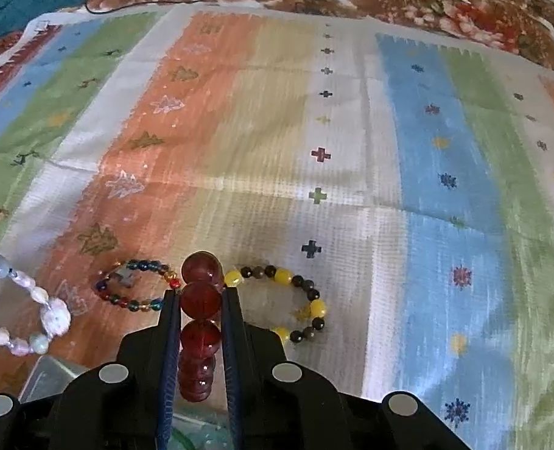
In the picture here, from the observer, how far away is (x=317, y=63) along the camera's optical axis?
19.32 inches

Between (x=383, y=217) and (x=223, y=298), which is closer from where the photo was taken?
(x=223, y=298)

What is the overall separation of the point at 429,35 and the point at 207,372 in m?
0.684

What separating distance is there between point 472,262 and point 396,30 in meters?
0.467

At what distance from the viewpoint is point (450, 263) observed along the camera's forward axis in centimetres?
30.9

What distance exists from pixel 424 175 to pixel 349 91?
15.4 cm

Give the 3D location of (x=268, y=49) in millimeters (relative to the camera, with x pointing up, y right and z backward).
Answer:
(257, -5, -509)

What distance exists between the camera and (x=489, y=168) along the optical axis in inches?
15.22

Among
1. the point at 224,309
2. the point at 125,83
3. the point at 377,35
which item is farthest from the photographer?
the point at 377,35

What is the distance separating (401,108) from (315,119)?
0.120m

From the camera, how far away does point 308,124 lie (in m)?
0.407

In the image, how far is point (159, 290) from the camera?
289 mm

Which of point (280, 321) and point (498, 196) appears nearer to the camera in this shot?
point (280, 321)

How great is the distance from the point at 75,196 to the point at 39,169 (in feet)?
0.234

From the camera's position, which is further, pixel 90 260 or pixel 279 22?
pixel 279 22

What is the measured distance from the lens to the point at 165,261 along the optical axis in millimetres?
305

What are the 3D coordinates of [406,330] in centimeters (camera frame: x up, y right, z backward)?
(-8.1, 10.4, -27.4)

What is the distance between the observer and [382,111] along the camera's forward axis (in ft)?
1.408

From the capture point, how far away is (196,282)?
0.394 feet

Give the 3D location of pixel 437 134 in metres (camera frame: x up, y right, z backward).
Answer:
(0.105, 0.196, -0.412)

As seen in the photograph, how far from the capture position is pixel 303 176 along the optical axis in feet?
1.177

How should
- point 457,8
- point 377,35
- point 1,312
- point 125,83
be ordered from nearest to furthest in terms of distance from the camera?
point 1,312 → point 125,83 → point 377,35 → point 457,8

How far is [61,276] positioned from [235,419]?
10.87 inches
